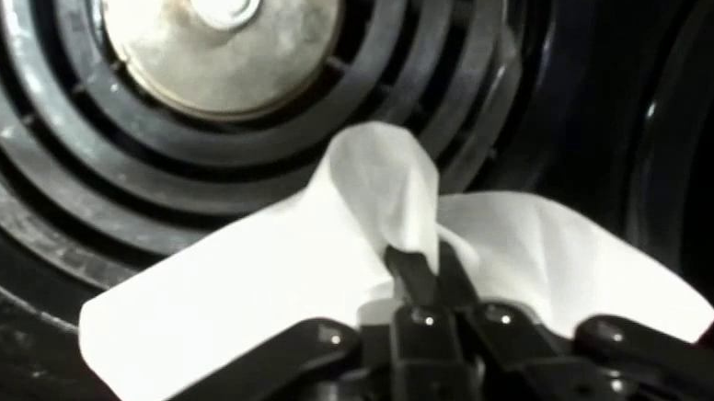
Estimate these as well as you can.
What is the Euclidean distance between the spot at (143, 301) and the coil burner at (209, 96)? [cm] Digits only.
5.4

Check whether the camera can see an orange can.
No.

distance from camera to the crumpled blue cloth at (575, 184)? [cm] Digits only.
No crumpled blue cloth in this image.

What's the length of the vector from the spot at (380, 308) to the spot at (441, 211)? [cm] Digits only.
3.3

